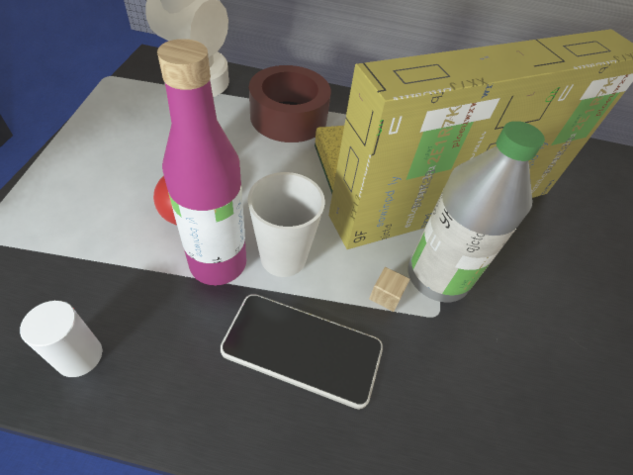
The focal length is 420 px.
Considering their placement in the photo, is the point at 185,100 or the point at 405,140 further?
the point at 405,140

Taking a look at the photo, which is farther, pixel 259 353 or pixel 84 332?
pixel 259 353

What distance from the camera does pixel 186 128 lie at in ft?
0.940

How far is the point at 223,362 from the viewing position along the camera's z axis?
377 mm

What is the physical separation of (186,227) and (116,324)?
0.402 ft

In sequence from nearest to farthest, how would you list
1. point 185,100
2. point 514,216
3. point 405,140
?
1. point 185,100
2. point 514,216
3. point 405,140

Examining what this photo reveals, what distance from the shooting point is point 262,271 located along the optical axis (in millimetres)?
439

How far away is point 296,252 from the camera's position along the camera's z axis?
397 millimetres

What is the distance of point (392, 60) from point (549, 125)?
0.192m

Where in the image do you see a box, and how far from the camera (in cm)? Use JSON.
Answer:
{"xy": [464, 120], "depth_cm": 36.7}

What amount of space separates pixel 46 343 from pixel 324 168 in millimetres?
347

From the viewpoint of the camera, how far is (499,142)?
0.312 metres

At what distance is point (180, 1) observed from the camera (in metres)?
0.508

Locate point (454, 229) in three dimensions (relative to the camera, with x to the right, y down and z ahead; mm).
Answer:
(118, -7, 358)

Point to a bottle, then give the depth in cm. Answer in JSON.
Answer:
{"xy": [476, 215], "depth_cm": 33.5}

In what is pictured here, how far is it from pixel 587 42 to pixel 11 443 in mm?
1261

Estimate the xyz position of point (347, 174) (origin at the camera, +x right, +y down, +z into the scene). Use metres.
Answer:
(0.031, -0.062, 0.412)

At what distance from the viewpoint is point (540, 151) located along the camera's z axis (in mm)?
460

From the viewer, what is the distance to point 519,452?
354 mm
